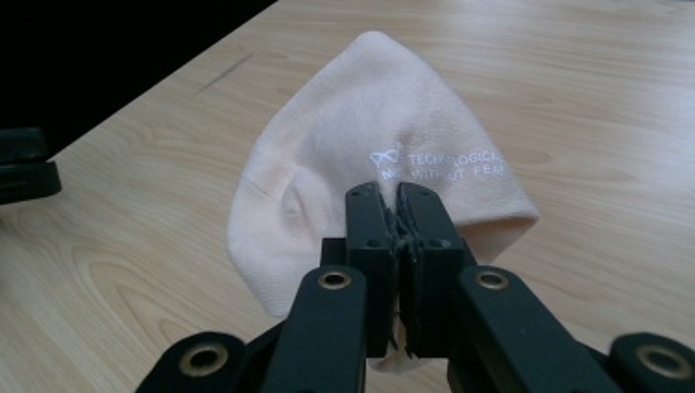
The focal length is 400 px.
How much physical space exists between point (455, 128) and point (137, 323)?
0.747 feet

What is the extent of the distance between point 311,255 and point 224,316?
0.474 feet

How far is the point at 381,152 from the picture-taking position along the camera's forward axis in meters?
0.13

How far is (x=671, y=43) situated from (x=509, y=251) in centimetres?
25.5

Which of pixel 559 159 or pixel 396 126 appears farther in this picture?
pixel 559 159

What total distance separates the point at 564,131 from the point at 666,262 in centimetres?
11.3

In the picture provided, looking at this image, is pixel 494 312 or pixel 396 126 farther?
pixel 396 126

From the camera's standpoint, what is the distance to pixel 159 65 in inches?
26.42

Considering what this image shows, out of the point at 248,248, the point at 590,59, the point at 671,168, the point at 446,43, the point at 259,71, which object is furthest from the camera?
the point at 259,71

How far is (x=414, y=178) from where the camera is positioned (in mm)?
119

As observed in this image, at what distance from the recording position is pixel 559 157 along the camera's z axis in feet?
0.87

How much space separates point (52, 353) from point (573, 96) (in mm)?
398

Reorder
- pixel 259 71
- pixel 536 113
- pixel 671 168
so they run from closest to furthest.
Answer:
pixel 671 168 < pixel 536 113 < pixel 259 71

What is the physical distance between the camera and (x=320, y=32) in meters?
0.47

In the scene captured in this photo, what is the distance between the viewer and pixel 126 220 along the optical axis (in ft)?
1.04

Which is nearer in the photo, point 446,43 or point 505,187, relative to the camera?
point 505,187

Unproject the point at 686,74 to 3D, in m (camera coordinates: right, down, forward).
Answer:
(0.255, -0.092, 0.293)

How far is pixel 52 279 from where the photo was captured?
0.29m

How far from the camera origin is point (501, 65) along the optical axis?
35.1 centimetres

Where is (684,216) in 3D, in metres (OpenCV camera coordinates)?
(0.187, 0.011, 0.217)

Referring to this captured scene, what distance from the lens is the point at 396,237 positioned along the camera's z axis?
9.0 centimetres

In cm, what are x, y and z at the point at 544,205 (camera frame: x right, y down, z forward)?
(12.0, 0.6, 24.2)

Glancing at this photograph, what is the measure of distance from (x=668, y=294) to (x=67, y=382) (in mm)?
325
